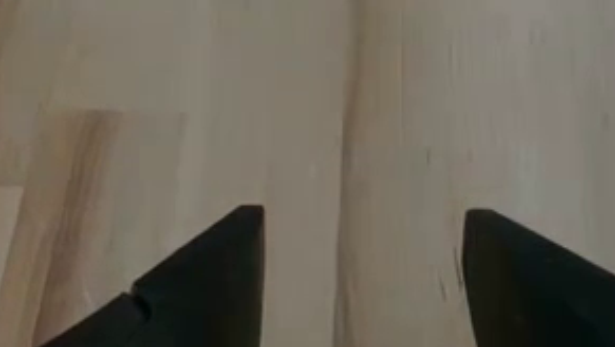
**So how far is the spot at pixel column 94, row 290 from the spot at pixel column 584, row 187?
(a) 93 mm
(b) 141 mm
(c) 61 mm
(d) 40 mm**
b

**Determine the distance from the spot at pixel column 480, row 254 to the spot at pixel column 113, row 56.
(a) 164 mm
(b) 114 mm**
a

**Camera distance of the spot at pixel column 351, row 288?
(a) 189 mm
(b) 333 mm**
a

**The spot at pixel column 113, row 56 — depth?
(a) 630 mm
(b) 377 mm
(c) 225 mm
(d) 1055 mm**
c

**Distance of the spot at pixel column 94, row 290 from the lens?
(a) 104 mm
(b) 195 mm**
b

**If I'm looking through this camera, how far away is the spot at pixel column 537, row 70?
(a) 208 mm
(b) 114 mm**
a

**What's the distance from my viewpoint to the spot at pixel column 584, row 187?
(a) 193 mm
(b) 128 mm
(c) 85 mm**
a

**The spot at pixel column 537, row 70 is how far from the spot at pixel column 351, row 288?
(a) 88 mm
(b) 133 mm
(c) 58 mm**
a

